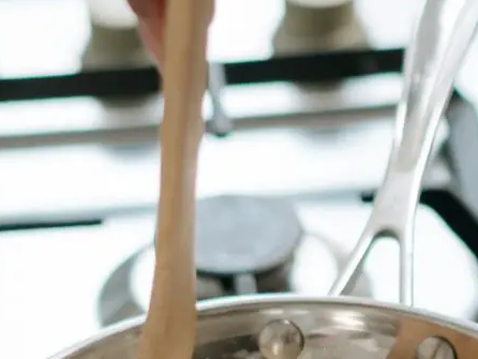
Operator: Estimate the true distance between the pan handle seen at (x=426, y=104) and the burner cap seen at (x=244, y=235).
(A) 8.0cm
(B) 15.3cm
(C) 4.2cm
Robot: (A)
Operator: Please tell me the depth of the pan handle as seen from the camera.
(A) 79.2cm
(B) 40.8cm
(C) 21.0cm
Robot: (A)
Operator: Guess how far the burner cap seen at (x=244, y=235) is from the lens.
(A) 38.7cm
(B) 80.3cm
Robot: (B)
